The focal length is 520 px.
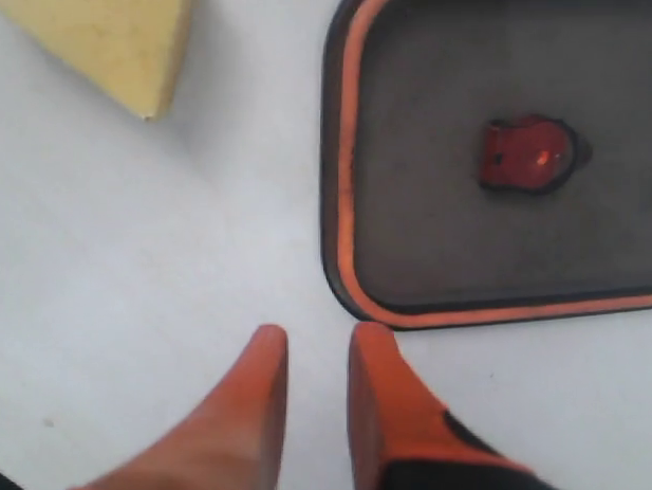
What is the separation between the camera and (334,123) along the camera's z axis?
0.190 meters

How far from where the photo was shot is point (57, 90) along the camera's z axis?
0.177m

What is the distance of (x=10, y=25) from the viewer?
0.550ft

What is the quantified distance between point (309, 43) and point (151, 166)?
0.074 meters

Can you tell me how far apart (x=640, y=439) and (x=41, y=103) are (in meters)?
0.338

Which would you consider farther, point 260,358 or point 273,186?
point 273,186

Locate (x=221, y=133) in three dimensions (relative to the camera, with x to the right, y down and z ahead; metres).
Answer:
(-0.039, -0.042, 0.194)

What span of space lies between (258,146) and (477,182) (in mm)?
94

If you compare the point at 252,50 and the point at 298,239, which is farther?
the point at 298,239

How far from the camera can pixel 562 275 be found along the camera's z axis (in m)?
0.244

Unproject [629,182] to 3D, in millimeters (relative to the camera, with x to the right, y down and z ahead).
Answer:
(136, -28, 236)

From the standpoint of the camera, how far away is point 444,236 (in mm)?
226

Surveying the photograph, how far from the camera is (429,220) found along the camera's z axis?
223 mm

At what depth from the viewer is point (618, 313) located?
0.867ft

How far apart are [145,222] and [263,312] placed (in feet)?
0.202

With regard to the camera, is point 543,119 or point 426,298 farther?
point 426,298

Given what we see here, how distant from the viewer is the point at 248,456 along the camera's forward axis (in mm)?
69

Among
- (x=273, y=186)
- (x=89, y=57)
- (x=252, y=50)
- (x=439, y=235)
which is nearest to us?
(x=89, y=57)

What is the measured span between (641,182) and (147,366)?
23.2 cm

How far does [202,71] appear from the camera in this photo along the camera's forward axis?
0.605ft

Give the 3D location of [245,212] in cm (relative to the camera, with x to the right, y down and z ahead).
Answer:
(-3.2, -1.3, 20.7)

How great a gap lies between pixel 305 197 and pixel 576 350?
0.533ft

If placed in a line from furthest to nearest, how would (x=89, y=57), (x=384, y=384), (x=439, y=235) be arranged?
(x=439, y=235) → (x=89, y=57) → (x=384, y=384)
